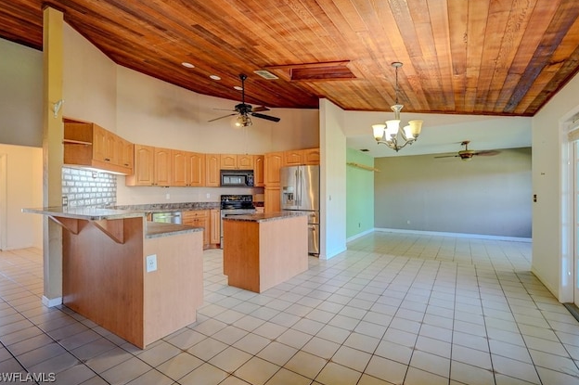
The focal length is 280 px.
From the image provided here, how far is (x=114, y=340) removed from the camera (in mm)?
2383

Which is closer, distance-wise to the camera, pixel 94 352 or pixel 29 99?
pixel 94 352

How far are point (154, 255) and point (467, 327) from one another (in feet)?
9.79

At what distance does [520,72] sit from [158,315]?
14.4ft

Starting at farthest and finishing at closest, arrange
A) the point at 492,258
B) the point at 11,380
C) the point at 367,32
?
the point at 492,258, the point at 367,32, the point at 11,380

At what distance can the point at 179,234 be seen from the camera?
2.57 meters

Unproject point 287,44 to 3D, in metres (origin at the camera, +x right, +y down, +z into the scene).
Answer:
(-0.03, -1.68, 3.12)

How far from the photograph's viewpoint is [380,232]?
29.0ft

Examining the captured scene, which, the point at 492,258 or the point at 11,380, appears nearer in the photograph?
the point at 11,380

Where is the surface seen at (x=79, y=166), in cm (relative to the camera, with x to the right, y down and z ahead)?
(-286, -35, 374)

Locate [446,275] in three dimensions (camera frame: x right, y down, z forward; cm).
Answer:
(247, 130, 436)

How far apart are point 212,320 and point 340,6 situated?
3127mm

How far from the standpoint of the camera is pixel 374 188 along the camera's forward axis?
9.28m

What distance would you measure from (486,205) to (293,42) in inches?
290

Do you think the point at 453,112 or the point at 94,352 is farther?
the point at 453,112

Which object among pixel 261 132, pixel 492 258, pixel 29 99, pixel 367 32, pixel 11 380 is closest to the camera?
pixel 11 380

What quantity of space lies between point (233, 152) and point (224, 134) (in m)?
0.50

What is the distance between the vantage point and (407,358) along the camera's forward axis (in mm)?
2163

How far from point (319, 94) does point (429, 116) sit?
2044 mm

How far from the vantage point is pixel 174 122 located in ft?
19.9

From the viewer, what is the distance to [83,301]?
284 centimetres

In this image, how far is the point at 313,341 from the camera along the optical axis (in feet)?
7.85

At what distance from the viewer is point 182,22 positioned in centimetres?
300
